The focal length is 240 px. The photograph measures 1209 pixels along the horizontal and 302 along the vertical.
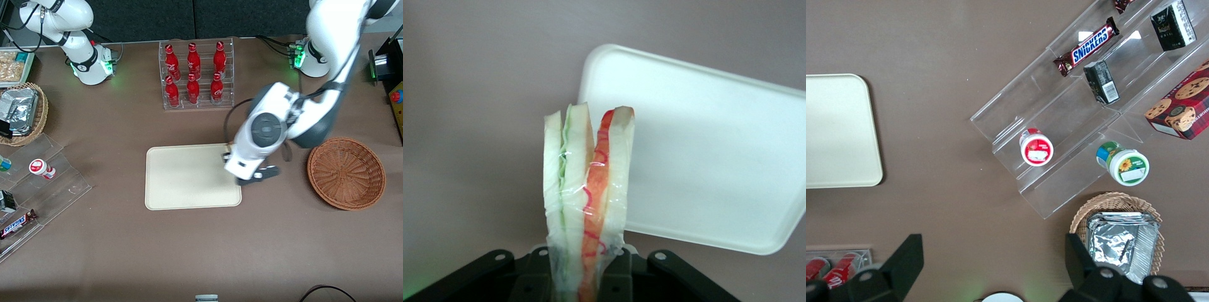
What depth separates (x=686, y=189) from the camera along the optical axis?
379 mm

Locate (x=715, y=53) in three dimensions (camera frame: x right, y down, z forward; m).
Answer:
(0.139, -0.129, 0.311)

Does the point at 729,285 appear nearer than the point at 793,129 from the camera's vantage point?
No

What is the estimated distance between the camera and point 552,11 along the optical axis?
29.6 centimetres

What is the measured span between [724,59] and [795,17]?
0.288ft

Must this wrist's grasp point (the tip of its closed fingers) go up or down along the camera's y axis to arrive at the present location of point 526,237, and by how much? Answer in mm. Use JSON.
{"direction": "down", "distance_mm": 90}

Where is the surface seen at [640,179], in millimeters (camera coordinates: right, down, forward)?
(52, 38, 373)

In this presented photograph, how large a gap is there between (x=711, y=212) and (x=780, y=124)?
0.164 metres

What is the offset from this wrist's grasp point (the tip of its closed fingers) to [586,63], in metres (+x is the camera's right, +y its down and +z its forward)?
(-0.013, -0.170, 0.153)

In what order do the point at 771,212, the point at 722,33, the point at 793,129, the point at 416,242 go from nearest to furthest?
the point at 722,33 < the point at 793,129 < the point at 771,212 < the point at 416,242

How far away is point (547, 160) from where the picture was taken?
142mm

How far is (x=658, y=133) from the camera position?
1.140 feet

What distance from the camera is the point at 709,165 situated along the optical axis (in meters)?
0.364

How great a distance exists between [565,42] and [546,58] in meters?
0.032

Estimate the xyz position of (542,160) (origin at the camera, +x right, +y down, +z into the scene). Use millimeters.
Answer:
(-96, 9, 366)

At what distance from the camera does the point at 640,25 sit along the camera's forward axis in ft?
0.987

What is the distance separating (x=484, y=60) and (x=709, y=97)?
11.90 inches

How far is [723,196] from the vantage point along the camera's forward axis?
38.2 cm

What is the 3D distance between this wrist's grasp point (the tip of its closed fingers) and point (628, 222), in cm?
24.9

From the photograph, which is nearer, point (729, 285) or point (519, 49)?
point (519, 49)

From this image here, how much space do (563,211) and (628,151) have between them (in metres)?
0.050

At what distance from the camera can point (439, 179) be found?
1.241 ft

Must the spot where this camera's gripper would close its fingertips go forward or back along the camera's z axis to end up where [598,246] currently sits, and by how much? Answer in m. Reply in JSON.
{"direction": "back", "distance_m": 0.046}

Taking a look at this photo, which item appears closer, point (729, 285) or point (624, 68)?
point (624, 68)

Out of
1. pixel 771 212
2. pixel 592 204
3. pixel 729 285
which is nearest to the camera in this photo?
pixel 592 204

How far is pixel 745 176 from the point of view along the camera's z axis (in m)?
0.370

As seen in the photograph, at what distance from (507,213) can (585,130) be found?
313mm
